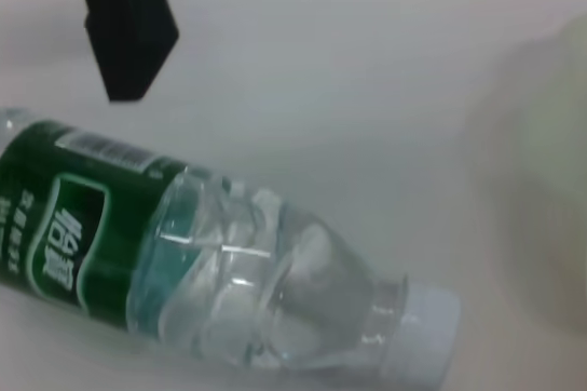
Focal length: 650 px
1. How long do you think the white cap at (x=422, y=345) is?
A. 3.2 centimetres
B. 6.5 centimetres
A. 3.2 centimetres
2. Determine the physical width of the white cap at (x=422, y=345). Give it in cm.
1.7 centimetres
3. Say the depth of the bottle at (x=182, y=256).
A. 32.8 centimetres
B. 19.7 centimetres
B. 19.7 centimetres
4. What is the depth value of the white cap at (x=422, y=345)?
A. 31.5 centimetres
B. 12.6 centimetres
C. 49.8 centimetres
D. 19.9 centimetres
D. 19.9 centimetres
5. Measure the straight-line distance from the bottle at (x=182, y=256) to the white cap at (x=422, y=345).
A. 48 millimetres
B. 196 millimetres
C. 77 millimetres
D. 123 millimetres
C. 77 millimetres
